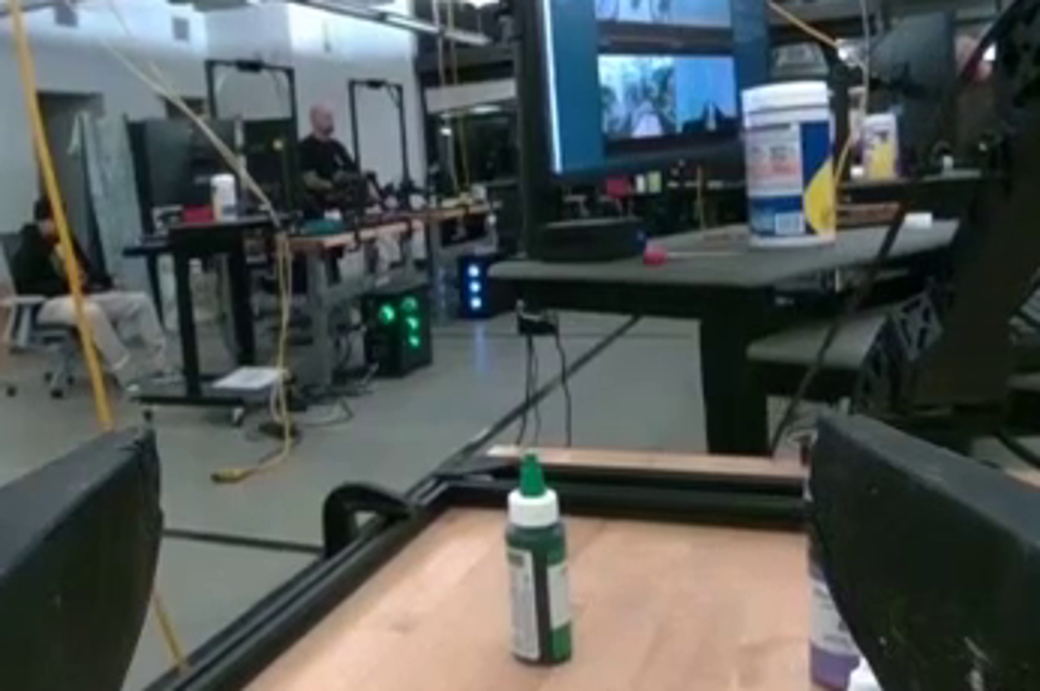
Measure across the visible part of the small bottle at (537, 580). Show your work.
Actual size ~ 11.7 cm
Edge pixels: (530, 454), (543, 661)
Size in pixels = sqrt((543 - 530)**2 + (661 - 454)**2) = 207 px
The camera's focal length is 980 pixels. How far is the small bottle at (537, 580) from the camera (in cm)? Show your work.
Depth = focal length * actual size / size in pixels = 980 * 11.7 / 207 = 55.4 cm
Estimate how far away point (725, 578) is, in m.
0.65
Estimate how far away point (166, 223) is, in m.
4.68
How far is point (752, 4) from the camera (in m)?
1.59
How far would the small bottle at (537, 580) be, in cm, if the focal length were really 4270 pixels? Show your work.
Depth = focal length * actual size / size in pixels = 4270 * 11.7 / 207 = 241.3 cm
